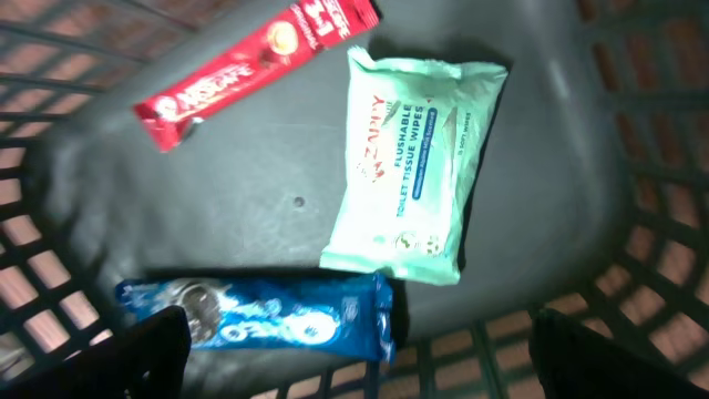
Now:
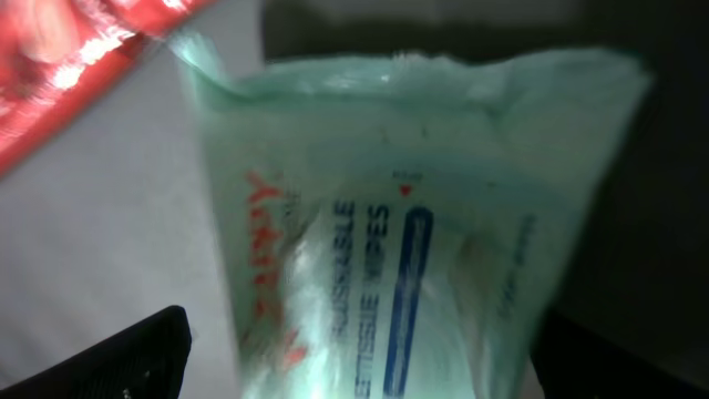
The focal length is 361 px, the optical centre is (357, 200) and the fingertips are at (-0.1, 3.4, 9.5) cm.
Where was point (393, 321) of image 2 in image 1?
[419, 157]
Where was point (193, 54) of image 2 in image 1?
[354, 53]
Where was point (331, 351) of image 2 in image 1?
[394, 172]
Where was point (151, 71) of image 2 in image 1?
[321, 61]
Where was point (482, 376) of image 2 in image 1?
[452, 181]
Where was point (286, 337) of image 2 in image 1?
[376, 165]
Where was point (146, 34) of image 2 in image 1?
[324, 47]
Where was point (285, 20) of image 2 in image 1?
[377, 46]
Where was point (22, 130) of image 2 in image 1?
[255, 81]
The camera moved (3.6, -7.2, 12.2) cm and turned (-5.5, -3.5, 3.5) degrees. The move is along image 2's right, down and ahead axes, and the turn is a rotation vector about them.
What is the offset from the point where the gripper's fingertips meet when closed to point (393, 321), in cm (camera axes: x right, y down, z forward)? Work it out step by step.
In image 1: (419, 157)
Lens distortion: small
With the camera's turn undone = (419, 157) rotated by (5.5, 3.5, -3.5) degrees = (439, 116)
Disparity in y = 116 - 321 = -205 px
Pixels from centre = 116 - 200 = -84 px
Depth = (focal length * move down - pixels from centre * move ahead) / disparity = (361 * (-7.2) - (-84) * 12.2) / (-205) = (-2599.2 - (-1024.8)) / (-205) = -1574.4 / (-205) = 7.7 cm
Right of the camera = (x - centre x) * depth / focal length = (393 - 357) * 7.7 / 361 = 0.8 cm
Down from the camera = (y - centre y) * depth / focal length = (321 - 200) * 7.7 / 361 = 2.6 cm
From the fingertips = (right, down, depth) - fingertips = (0.8, 2.6, 7.7) - (-0.1, 3.4, 9.5) = (0.9, -0.8, -1.8) cm
Between the fingers? maybe
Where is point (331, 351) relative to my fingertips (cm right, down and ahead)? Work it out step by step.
In image 1: (394, 172)
Lens distortion: small
With the camera's turn undone = (394, 172) rotated by (5.5, 3.5, -3.5) degrees = (414, 133)
Disparity in y = 133 - 351 = -218 px
Pixels from centre = 133 - 200 = -67 px
Depth = (focal length * move down - pixels from centre * move ahead) / disparity = (361 * (-7.2) - (-67) * 12.2) / (-218) = (-2599.2 - (-817.4)) / (-218) = -1781.8 / (-218) = 8.2 cm
Right of the camera = (x - centre x) * depth / focal length = (331 - 357) * 8.2 / 361 = -0.6 cm
Down from the camera = (y - centre y) * depth / focal length = (351 - 200) * 8.2 / 361 = 3.4 cm
From the fingertips = (right, down, depth) - fingertips = (-0.6, 3.4, 8.2) - (-0.1, 3.4, 9.5) = (-0.5, 0.0, -1.3) cm
Between the fingers? yes
